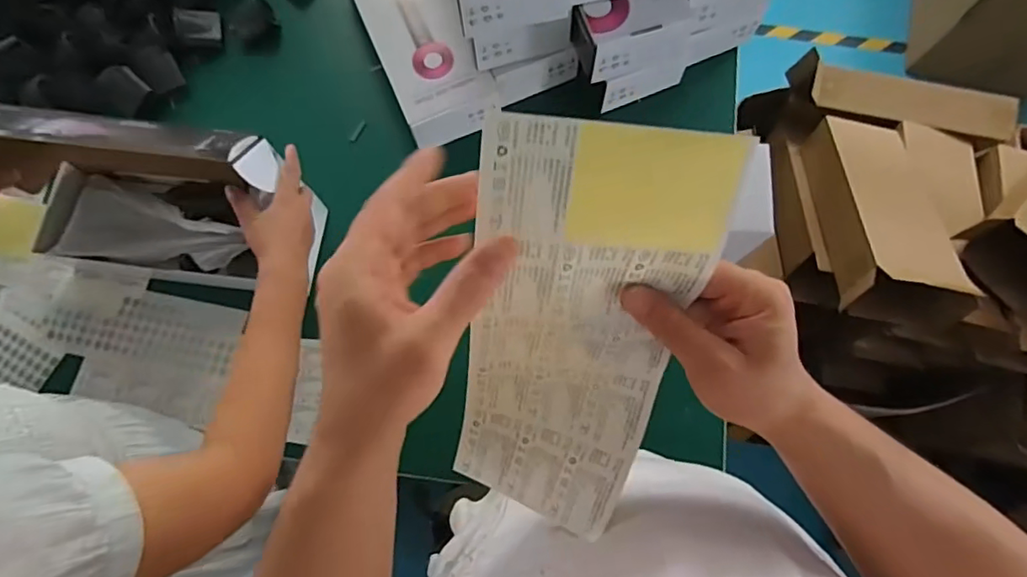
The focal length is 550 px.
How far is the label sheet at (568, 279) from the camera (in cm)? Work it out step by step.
Edge pixels: (627, 123), (584, 539)
Actual size ≈ 24.7 cm
Size in the image = √((627 - 584)² + (539 - 123)²) = 418 px
Depth = focal length · actual size / size in the image = 550 · 24.7 / 418 = 32.5 cm
